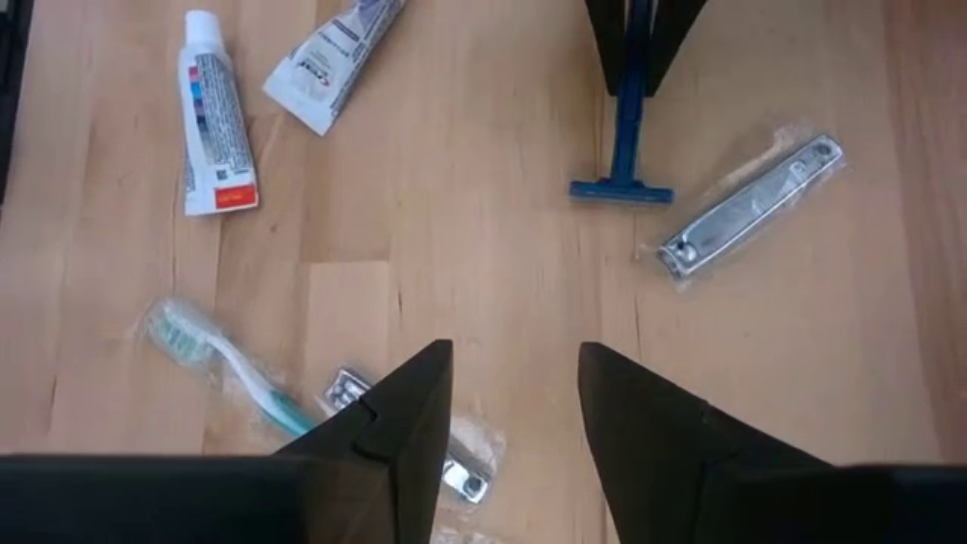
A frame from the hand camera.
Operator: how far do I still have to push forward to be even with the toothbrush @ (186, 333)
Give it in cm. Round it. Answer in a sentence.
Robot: The forward distance from the fingertips along the gripper's axis to the toothbrush @ (186, 333) is 11 cm.
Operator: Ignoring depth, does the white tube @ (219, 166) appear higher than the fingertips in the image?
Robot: Yes.
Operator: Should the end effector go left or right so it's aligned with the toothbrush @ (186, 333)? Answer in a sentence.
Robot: From the hand's current position, the toothbrush @ (186, 333) is to the left.
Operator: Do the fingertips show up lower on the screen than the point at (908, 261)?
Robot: Yes.
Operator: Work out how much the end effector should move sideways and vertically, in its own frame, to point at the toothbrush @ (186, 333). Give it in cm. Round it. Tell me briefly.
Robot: Shift 15 cm left and 5 cm down.
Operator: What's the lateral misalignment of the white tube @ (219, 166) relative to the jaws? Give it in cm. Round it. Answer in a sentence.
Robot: The left/right displacement of the white tube @ (219, 166) relative to the tool tip is 14 cm left.
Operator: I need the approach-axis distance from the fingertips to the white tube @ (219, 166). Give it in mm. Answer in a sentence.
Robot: Looking down the gripper's axis, the fingertips are behind the white tube @ (219, 166) by 147 mm.
